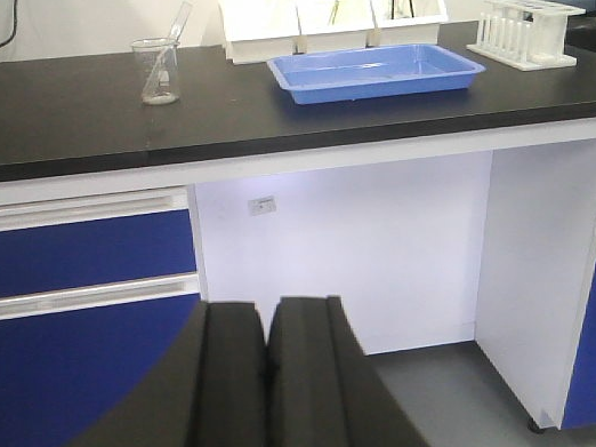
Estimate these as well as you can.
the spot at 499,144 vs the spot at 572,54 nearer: the spot at 499,144
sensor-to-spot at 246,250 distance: 1.25m
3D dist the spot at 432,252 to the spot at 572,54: 0.51m
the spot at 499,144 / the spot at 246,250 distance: 0.61m
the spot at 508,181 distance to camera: 1.20m
